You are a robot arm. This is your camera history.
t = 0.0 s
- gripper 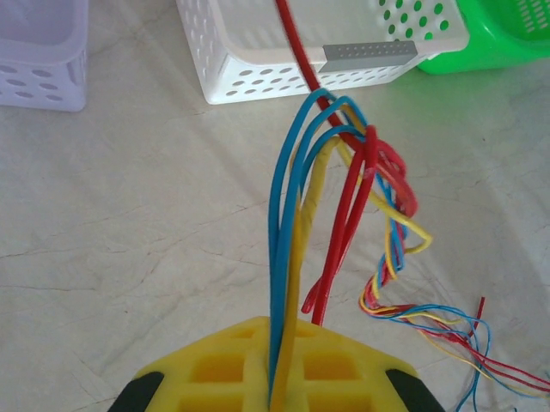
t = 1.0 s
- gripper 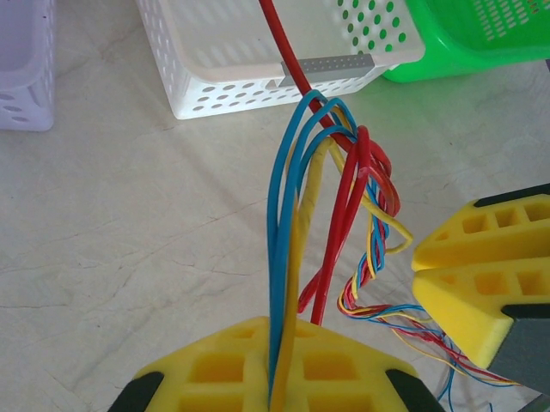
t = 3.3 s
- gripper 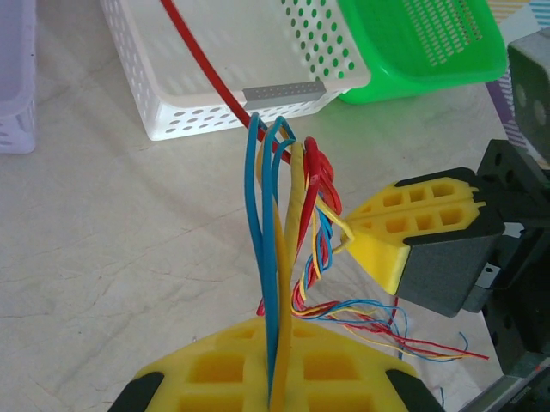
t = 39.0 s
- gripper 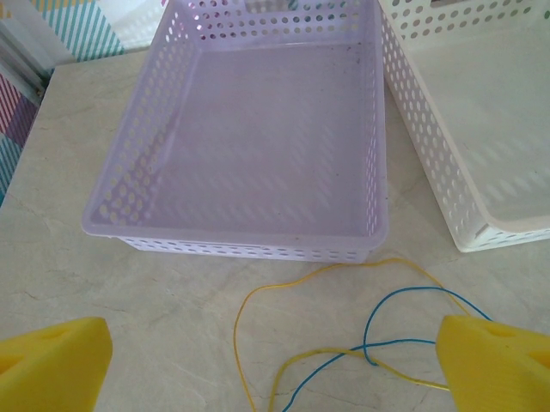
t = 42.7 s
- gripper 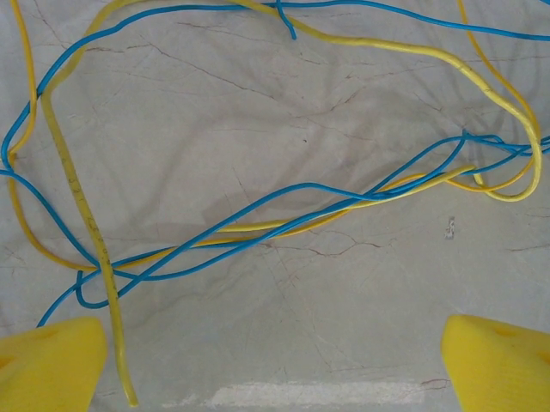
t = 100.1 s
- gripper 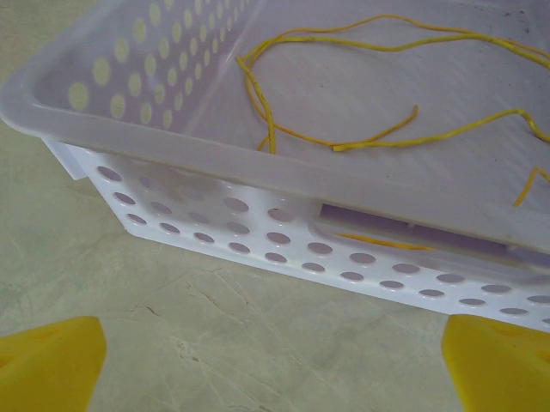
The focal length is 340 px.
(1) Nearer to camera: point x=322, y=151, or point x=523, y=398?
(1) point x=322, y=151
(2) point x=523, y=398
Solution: (2) point x=523, y=398
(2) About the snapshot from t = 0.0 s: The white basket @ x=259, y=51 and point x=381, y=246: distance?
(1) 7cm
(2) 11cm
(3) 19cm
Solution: (3) 19cm
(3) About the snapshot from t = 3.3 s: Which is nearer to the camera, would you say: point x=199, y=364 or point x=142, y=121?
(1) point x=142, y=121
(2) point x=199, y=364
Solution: (2) point x=199, y=364
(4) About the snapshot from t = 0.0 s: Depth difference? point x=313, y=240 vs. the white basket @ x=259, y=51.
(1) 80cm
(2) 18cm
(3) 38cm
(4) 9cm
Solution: (4) 9cm
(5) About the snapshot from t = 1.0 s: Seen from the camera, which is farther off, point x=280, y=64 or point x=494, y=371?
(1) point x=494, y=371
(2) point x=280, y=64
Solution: (2) point x=280, y=64
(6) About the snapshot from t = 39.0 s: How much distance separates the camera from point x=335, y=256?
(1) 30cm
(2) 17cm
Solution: (1) 30cm
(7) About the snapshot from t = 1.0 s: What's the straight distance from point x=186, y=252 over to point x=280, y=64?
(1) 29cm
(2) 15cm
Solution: (2) 15cm
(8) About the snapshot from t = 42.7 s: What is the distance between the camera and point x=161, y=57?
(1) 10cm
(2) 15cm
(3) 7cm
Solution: (2) 15cm
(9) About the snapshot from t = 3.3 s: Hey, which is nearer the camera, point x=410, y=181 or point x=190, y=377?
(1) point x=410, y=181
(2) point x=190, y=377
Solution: (2) point x=190, y=377
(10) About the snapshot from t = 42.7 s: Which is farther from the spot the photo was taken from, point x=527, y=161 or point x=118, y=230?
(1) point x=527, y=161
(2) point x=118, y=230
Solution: (1) point x=527, y=161
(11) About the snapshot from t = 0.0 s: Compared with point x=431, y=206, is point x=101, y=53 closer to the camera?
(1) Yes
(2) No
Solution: (1) Yes
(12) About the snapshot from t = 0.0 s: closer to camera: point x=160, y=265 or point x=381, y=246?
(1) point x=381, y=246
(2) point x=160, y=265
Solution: (2) point x=160, y=265
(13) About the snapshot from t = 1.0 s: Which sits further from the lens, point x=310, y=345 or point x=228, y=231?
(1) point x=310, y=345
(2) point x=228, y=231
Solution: (2) point x=228, y=231
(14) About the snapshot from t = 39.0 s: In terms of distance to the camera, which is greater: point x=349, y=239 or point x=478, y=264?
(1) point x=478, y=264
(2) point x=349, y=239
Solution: (1) point x=478, y=264
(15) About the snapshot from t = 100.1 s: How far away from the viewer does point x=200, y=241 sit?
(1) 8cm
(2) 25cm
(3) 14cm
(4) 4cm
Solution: (3) 14cm
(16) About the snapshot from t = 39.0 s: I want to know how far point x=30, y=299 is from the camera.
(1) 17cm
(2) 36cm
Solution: (2) 36cm
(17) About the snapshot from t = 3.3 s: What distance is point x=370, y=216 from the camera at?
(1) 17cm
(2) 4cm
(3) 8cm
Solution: (1) 17cm
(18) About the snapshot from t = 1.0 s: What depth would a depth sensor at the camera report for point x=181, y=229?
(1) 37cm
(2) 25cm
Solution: (2) 25cm
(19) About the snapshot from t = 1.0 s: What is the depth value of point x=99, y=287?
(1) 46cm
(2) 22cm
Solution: (2) 22cm
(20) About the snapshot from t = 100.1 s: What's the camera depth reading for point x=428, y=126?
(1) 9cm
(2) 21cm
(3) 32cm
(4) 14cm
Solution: (2) 21cm
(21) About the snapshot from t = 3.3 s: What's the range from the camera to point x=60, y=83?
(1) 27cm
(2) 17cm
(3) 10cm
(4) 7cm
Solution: (1) 27cm
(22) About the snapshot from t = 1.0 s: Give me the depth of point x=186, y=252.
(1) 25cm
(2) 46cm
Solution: (1) 25cm
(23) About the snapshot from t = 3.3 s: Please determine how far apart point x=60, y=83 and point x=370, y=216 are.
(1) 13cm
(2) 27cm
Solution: (2) 27cm
